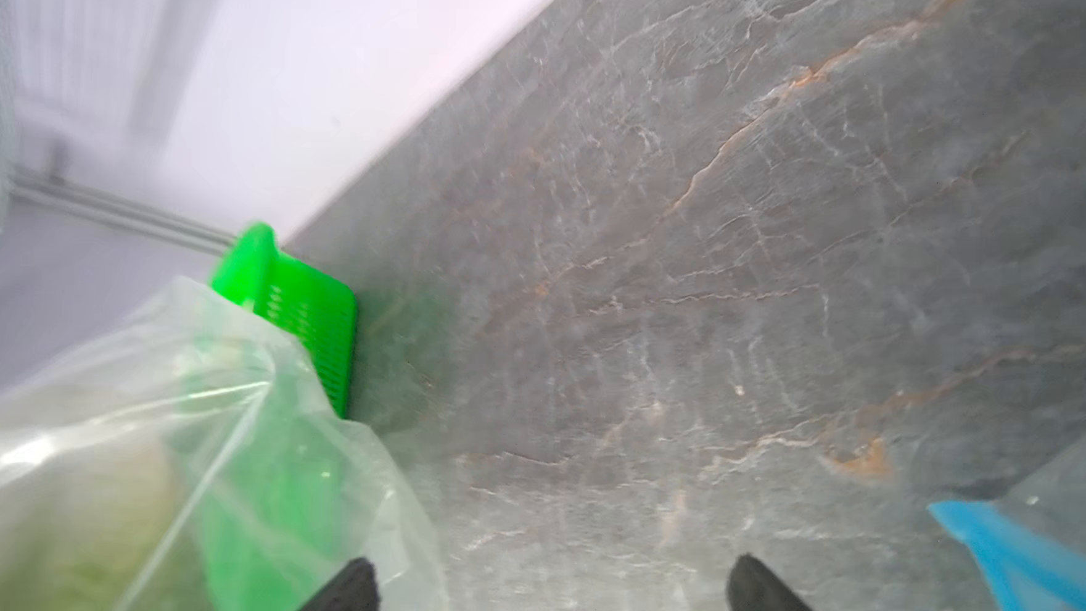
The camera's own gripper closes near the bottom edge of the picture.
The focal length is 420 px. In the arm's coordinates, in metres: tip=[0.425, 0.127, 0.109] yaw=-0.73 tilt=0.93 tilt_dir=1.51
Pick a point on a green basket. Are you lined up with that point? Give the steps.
Green basket: at (298, 299)
Going straight down, the gripper lands at: (714, 524)
Offset right in the picture: about -0.343 m
Offset up in the picture: about 0.151 m
Picture right, in the arm's axes = (cos(yaw), sin(yaw)) = (cos(-0.73), sin(-0.73)) = (0.745, -0.667)
Picture up, in the arm's axes = (-sin(yaw), cos(yaw)) = (0.667, 0.745)
Move = offset right * picture right + offset up * picture up = -0.343 * (0.745, -0.667) + 0.151 * (0.667, 0.745) = (-0.155, 0.341) m
New position = tip + move = (0.425, 0.127) + (-0.155, 0.341) = (0.270, 0.468) m
Length of the move = sqrt((-0.155)^2 + 0.341^2) = 0.375 m
Lined up (within 0.02 m)? 0.375 >= 0.02, so no
